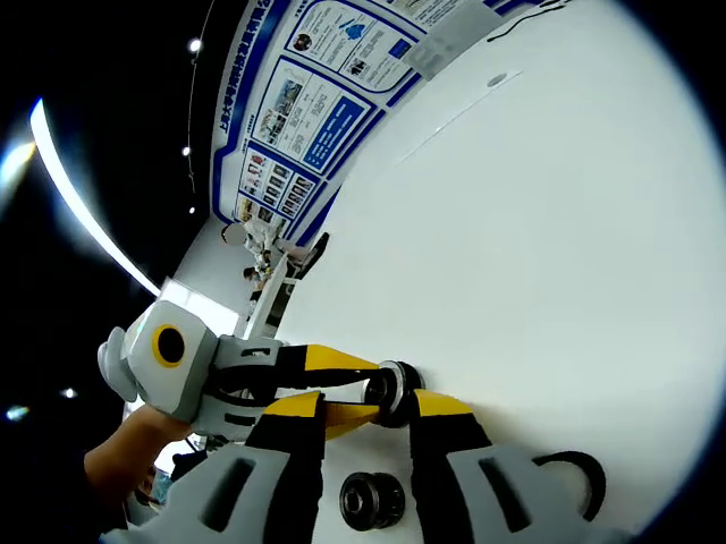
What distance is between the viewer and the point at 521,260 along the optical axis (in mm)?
113

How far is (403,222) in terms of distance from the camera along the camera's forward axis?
271 mm

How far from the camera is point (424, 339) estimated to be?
15.4 centimetres

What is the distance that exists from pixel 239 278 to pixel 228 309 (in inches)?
23.63

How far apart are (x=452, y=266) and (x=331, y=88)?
226.6cm

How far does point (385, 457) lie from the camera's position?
124 millimetres

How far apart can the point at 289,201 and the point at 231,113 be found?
1495 millimetres

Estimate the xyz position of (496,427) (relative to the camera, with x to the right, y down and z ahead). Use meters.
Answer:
(0.058, 0.066, 0.081)

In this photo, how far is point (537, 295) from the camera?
0.10m

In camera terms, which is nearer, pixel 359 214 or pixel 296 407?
pixel 296 407

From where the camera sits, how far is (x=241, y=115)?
1910 mm

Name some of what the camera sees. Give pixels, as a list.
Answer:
- black rubber ring (567, 457)

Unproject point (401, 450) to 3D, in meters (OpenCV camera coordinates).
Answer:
(0.020, 0.102, 0.118)

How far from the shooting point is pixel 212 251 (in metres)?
3.71

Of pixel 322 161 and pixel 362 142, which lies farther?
pixel 322 161

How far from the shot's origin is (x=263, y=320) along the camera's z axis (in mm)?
1852

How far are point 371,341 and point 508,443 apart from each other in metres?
0.15

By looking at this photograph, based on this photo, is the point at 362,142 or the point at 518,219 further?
the point at 362,142
